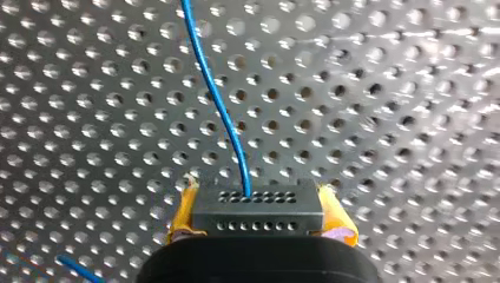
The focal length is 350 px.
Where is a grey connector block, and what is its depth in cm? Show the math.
Position in the image: (282, 210)
Edges: (193, 208), (321, 207)
Size in pixels = sqrt((321 - 193)^2 + (208 - 207)^2) = 128 px
Real size: about 4.3 cm
Depth = focal length * real size / size in pixels = 350 * 4.3 / 128 = 11.8 cm
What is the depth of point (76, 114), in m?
0.235
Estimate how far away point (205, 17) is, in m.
0.208
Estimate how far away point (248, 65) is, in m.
0.213
